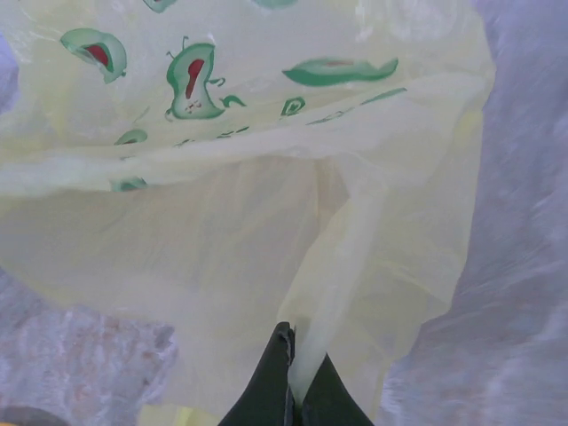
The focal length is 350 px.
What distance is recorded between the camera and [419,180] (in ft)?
0.733

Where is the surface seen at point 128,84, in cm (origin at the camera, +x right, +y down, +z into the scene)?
(-14.7, -11.9, 31.9)

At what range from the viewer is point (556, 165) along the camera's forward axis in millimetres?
214

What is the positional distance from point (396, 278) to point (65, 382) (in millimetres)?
245

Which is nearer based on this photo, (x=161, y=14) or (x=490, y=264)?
(x=490, y=264)

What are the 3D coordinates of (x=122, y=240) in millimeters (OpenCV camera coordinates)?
(-134, 22, 282)

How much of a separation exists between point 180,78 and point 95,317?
0.695 feet

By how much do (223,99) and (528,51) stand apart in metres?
0.244

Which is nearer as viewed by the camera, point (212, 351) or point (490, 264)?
point (490, 264)

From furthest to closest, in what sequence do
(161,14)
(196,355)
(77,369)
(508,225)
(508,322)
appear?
(161,14) → (77,369) → (196,355) → (508,225) → (508,322)

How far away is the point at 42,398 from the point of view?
9.84 inches

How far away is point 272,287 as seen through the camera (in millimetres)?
227

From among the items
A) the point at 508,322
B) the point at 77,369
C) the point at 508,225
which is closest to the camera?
the point at 508,322

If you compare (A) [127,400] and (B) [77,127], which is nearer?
(A) [127,400]

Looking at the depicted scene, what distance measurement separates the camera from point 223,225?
0.262m

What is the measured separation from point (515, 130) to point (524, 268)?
9.8 cm

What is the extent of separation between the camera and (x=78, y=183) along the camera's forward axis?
293 millimetres

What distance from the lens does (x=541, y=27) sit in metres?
0.267

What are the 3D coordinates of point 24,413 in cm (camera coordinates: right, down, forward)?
(-19.0, 14.4, 24.8)

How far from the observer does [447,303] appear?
197 millimetres

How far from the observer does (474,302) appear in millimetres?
192

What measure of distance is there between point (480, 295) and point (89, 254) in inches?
11.24

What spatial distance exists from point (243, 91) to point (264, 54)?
0.116ft
